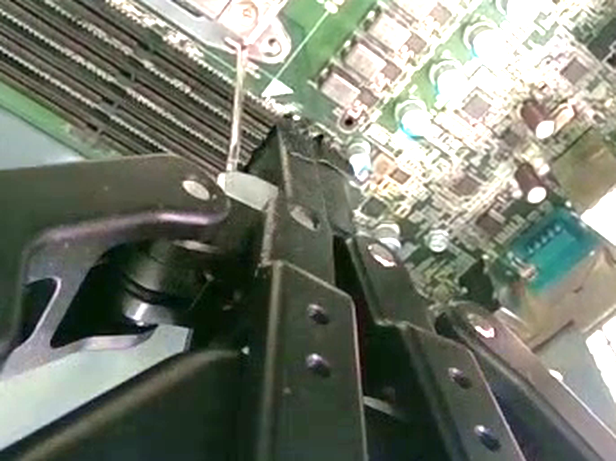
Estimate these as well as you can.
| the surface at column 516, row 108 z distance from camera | 21 centimeters |
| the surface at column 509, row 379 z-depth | 11 centimeters |
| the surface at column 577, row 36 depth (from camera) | 20 centimeters |
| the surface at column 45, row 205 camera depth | 9 centimeters |
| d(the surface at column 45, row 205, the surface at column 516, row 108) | 16 centimeters |
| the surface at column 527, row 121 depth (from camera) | 21 centimeters |
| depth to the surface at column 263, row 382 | 8 centimeters |
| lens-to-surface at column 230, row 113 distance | 21 centimeters |
